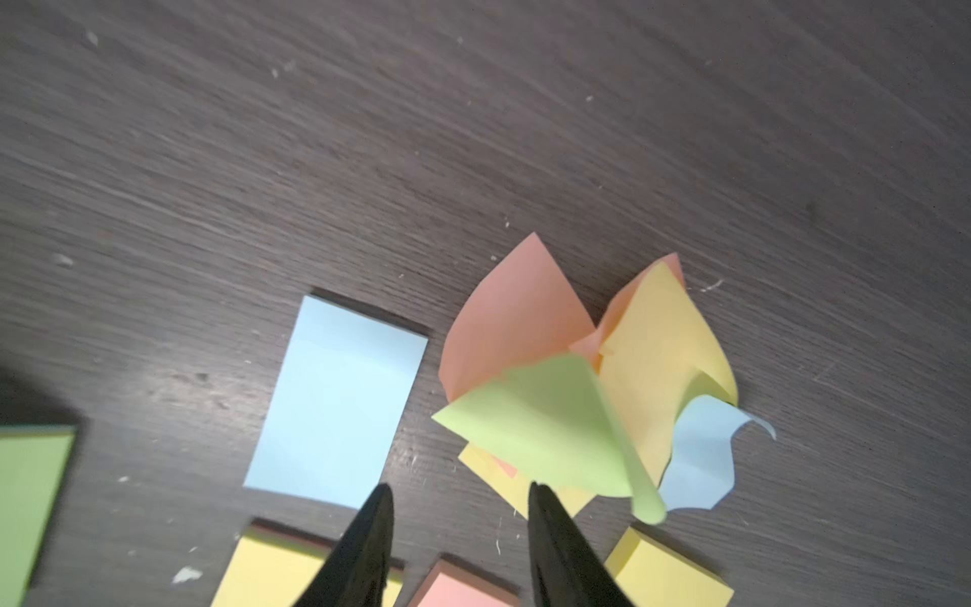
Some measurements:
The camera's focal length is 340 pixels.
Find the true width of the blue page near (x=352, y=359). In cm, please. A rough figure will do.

5 cm

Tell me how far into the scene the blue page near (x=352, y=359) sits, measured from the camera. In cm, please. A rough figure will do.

14 cm

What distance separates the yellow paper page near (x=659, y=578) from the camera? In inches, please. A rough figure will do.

7 in

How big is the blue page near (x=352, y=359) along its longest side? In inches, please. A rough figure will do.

3 in

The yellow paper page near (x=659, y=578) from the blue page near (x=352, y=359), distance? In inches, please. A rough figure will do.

8 in

